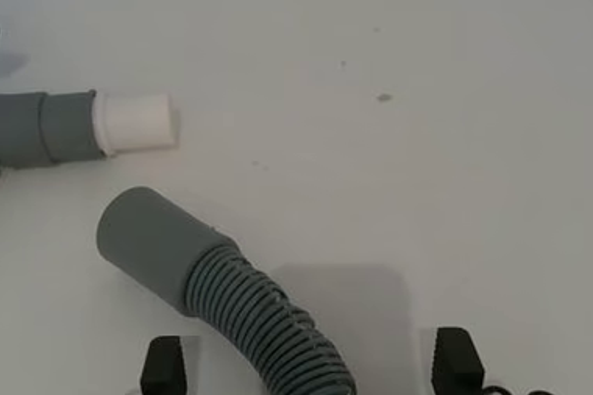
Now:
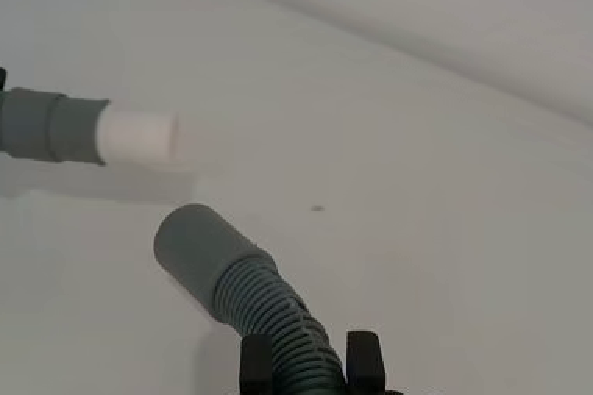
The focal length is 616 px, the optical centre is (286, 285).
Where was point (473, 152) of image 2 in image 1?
[558, 14]
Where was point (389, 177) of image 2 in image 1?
[457, 52]
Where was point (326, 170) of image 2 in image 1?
[382, 53]
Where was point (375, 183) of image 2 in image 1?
[440, 61]
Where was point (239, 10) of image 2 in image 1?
out of view
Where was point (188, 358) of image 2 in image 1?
hidden
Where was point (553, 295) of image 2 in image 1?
out of view
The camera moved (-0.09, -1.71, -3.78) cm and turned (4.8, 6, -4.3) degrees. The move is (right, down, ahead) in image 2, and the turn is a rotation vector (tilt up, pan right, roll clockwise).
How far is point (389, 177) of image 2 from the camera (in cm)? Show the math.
Same point in image 1: (457, 52)
Lens distortion: small
With the camera's turn undone = (457, 52) rotated by (-4.8, -6, 4.3) degrees = (400, 124)
Parallax in y = 124 - 177 = -53 px
Pixels from centre = 124 - 285 = -161 px
Depth = (focal length * move down - pixels from centre * move ahead) / parallax = (616 * (-1.71) - (-161) * (-3.78)) / (-53) = (-1053.36 - 608.58) / (-53) = -1661.94 / (-53) = 31.4 cm
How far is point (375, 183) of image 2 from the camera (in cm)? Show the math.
Same point in image 1: (440, 61)
Lens distortion: small
With the camera's turn undone = (440, 61) rotated by (-4.8, -6, 4.3) degrees = (384, 131)
Parallax in y = 131 - 183 = -52 px
Pixels from centre = 131 - 285 = -154 px
Depth = (focal length * move down - pixels from centre * move ahead) / parallax = (616 * (-1.71) - (-154) * (-3.78)) / (-52) = (-1053.36 - 582.12) / (-52) = -1635.48 / (-52) = 31.5 cm
